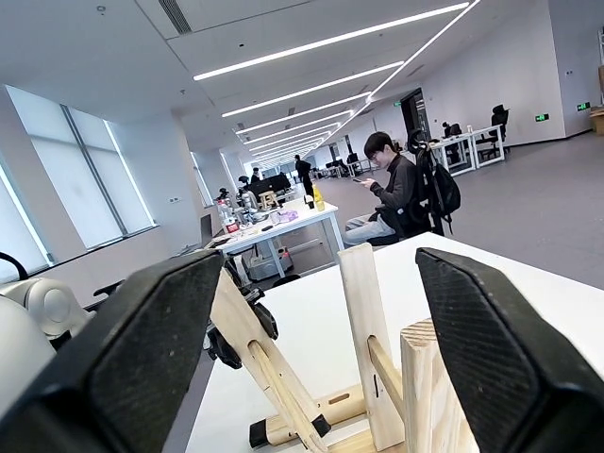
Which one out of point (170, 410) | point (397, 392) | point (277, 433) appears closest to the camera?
point (170, 410)

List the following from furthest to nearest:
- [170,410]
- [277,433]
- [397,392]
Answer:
1. [277,433]
2. [397,392]
3. [170,410]

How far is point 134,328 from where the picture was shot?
0.061 m

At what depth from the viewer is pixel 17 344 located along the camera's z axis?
23.9cm

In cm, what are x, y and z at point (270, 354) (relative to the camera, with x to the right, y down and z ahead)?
(-4.6, 11.9, 30.0)

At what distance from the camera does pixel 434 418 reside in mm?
157

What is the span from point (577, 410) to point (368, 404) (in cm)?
28.1

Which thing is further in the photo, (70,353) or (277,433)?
(277,433)

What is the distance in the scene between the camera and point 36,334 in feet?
0.841

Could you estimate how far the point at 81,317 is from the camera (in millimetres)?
335

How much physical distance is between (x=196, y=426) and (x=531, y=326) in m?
0.521

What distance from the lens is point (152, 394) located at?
66 millimetres

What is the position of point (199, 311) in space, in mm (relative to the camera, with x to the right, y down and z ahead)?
(-33, 21, 83)

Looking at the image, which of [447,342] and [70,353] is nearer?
[70,353]

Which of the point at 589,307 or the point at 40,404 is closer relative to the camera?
the point at 40,404

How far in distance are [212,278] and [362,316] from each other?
0.715 feet

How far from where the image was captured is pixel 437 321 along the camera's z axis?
87 mm

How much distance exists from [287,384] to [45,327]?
254 millimetres

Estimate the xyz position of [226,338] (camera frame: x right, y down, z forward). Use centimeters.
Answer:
(-9.0, 9.9, 29.1)

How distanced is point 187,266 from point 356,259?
219 millimetres

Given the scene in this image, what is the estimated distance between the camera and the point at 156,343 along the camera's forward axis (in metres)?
0.066

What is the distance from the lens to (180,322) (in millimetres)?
75

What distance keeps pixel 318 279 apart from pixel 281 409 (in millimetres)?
572
